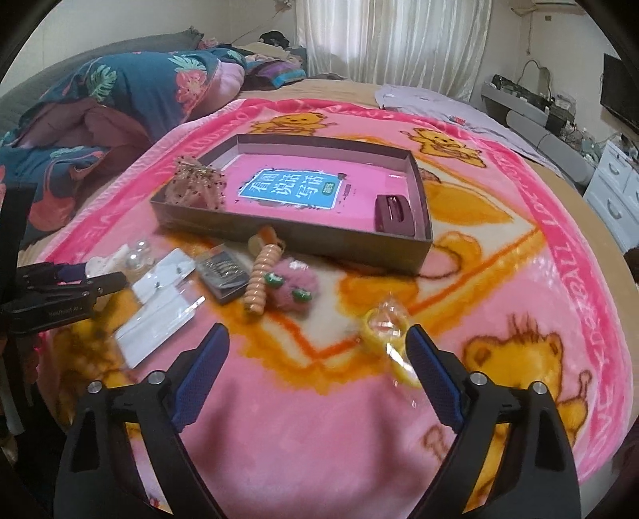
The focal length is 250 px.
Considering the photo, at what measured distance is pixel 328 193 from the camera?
0.966 feet

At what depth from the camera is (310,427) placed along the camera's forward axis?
124 mm

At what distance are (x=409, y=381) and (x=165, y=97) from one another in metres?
0.68

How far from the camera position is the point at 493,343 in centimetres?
15.8

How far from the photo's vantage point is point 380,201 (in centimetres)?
25.2

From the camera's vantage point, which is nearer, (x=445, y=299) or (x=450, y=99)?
(x=445, y=299)

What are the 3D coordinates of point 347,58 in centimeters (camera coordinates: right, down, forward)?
(32.1, -214.6, 189.7)

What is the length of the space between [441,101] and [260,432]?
5.116 ft

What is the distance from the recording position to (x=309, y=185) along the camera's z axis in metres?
0.31

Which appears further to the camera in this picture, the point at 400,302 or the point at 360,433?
the point at 400,302

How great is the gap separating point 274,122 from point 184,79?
28.4cm

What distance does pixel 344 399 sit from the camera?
0.449 feet

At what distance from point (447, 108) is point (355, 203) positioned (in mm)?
1038

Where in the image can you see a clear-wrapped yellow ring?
[385, 327]

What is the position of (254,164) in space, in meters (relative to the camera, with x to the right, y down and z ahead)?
(-0.101, -0.157, 0.363)

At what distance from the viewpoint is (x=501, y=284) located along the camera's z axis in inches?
7.95

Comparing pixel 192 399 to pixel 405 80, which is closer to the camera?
pixel 192 399

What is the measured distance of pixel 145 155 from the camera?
40.7 centimetres
